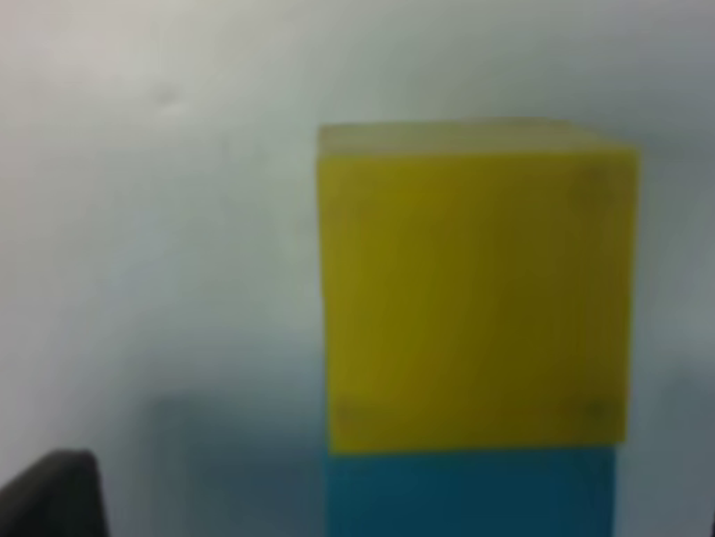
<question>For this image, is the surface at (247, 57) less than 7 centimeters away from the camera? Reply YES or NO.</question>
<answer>NO</answer>
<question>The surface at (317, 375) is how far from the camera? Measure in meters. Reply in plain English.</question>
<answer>Seen from the camera, the surface at (317, 375) lies at a depth of 0.154 meters.</answer>
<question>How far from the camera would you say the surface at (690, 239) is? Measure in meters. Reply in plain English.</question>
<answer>In camera coordinates, the surface at (690, 239) has a depth of 0.154 meters.</answer>
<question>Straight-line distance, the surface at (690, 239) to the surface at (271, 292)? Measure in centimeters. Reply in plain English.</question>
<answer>The distance from the surface at (690, 239) to the surface at (271, 292) is 7.7 centimeters.</answer>
